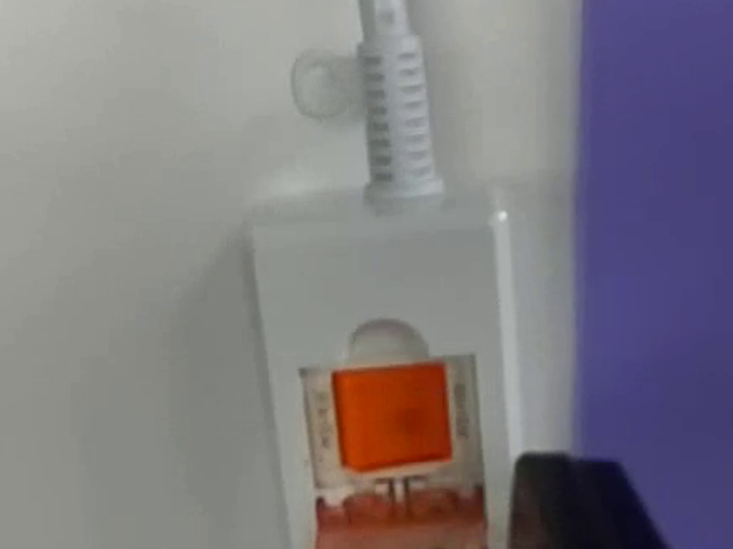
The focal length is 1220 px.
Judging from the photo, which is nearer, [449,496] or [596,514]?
[596,514]

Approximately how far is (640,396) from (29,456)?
137mm

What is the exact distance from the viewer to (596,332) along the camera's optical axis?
264mm

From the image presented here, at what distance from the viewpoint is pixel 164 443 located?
0.272 metres

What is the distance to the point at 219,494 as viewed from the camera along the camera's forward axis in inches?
10.81

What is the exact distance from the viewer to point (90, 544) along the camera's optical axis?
278 millimetres

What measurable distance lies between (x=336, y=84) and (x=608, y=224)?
0.063 m

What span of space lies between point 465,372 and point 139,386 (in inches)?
3.14

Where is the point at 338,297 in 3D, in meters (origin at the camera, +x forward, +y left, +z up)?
(0.228, 0.005, -0.005)

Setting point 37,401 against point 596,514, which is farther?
point 37,401

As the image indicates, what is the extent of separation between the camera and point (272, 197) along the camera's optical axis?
0.258 m

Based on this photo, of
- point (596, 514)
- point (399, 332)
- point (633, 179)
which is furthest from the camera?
point (633, 179)

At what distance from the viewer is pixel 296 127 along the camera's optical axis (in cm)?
25.4

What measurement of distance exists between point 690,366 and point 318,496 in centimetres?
8.9

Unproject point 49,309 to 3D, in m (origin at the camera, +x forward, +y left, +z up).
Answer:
(0.265, 0.069, -0.008)

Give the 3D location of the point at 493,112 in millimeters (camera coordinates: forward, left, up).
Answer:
(254, -26, 32)

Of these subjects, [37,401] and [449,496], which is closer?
[449,496]

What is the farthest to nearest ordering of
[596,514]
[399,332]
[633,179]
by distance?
[633,179], [399,332], [596,514]

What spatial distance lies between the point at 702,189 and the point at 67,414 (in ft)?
0.475

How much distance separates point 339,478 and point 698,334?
86 mm

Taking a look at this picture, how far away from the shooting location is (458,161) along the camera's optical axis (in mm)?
256

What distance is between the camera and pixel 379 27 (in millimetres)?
242

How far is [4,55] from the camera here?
0.252m
